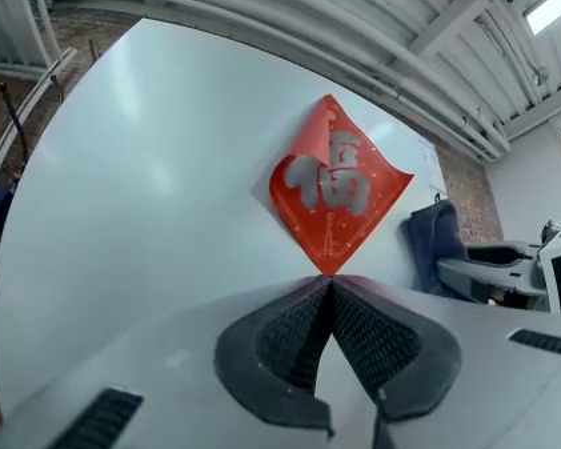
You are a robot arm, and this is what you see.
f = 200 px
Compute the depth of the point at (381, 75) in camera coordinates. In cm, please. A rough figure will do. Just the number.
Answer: 97
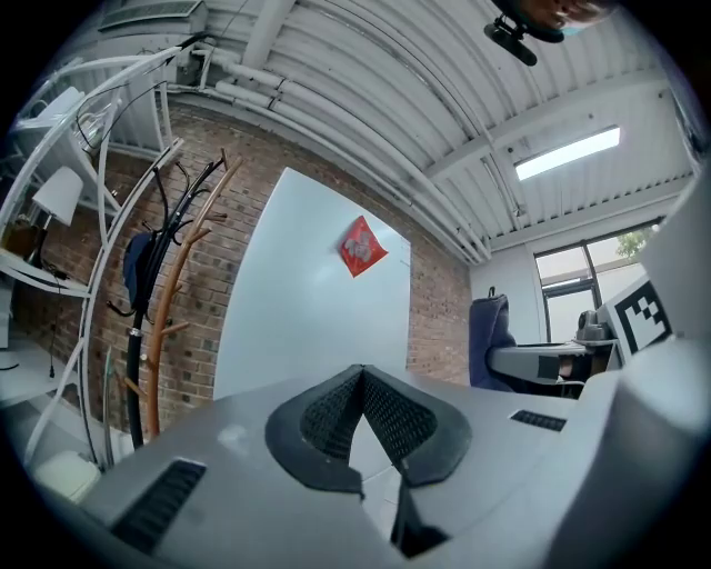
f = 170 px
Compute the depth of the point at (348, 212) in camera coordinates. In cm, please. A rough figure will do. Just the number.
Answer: 46
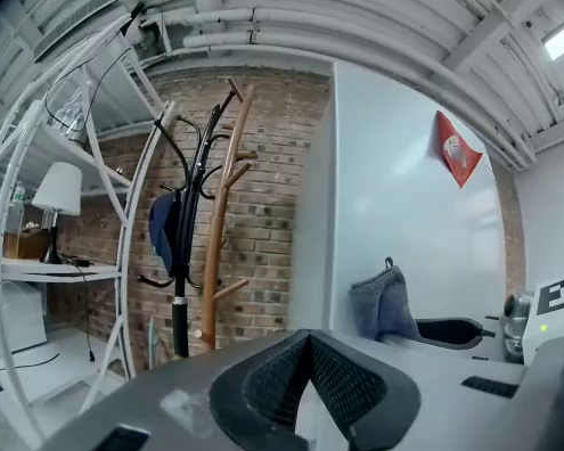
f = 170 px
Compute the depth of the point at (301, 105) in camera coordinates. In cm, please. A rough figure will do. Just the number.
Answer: 100
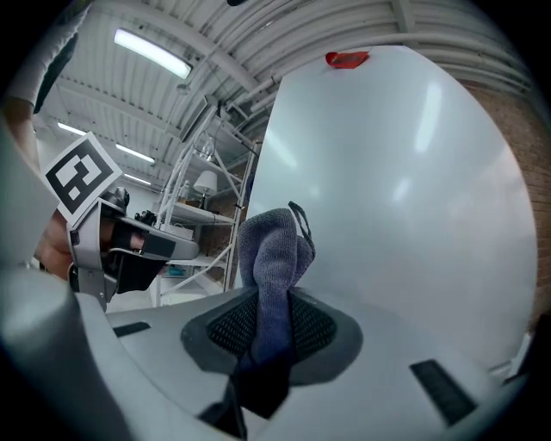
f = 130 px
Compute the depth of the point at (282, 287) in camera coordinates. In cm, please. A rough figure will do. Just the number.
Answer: 9
